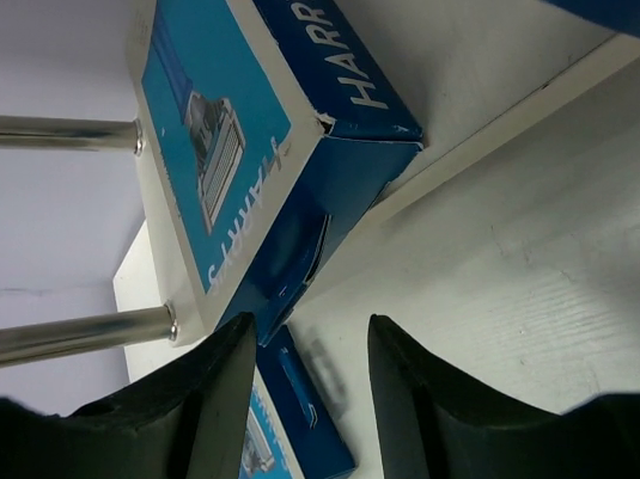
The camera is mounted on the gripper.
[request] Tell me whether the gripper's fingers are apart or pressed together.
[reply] The gripper's fingers are apart.
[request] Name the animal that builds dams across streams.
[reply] The beaver.
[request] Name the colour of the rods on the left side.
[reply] The rods are a shiny silver colour.
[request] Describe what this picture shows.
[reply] A black two-fingered gripper is near blue and white Harry's boxes on pale shelf-like surfaces, with shiny metal rods at the left.
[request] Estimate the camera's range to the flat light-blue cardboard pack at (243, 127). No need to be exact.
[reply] About 6 inches.
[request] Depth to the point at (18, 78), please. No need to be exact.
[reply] About 14 inches.
